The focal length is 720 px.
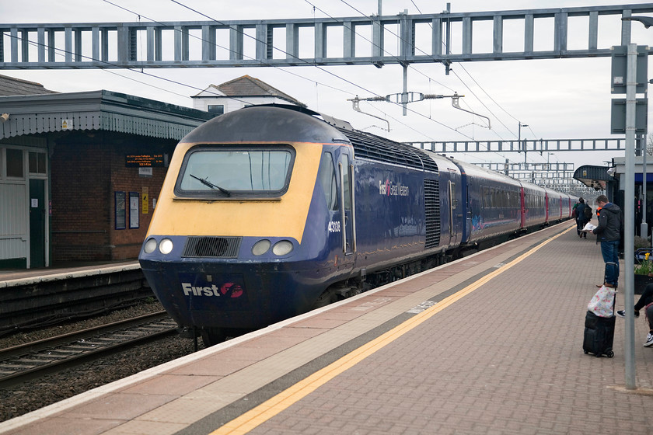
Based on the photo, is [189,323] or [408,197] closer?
[189,323]

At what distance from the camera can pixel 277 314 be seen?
9.33 m

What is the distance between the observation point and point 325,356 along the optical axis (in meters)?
7.25

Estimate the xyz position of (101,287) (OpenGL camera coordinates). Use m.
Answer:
(-4.88, -1.51, -15.66)

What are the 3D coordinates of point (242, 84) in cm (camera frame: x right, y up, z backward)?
(-678, 1082, -5866)

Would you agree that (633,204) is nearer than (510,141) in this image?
Yes

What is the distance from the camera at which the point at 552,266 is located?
18844mm

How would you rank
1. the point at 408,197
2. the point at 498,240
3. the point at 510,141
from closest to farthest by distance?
1. the point at 408,197
2. the point at 498,240
3. the point at 510,141

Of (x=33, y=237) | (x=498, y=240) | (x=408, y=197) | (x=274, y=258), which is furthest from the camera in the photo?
(x=498, y=240)

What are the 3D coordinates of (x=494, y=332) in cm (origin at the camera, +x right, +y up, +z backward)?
(205, -141, -884)

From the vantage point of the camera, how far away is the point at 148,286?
56.6 feet

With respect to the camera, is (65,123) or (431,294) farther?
(65,123)

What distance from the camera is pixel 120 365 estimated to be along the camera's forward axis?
1026cm

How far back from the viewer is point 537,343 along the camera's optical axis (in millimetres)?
8227

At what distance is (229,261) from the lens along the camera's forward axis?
8.83 metres

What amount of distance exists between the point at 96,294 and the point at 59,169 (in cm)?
573

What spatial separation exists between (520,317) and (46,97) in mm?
12176

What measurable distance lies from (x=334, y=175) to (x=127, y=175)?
11.5 meters

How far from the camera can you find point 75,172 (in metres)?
19.6

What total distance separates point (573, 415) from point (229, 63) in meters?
15.4

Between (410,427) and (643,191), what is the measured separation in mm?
16279

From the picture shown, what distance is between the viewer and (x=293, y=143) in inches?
383

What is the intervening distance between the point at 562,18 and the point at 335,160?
10951mm
